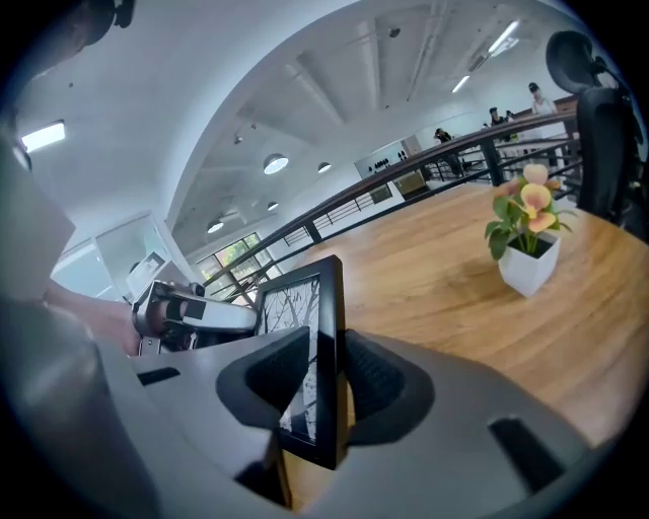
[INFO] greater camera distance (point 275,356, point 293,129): Point 293,129.
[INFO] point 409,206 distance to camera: 0.71 m.
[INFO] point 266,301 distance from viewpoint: 0.14 m.
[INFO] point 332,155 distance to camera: 5.19 m.
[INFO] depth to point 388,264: 0.36 m.
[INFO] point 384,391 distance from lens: 0.06 m.
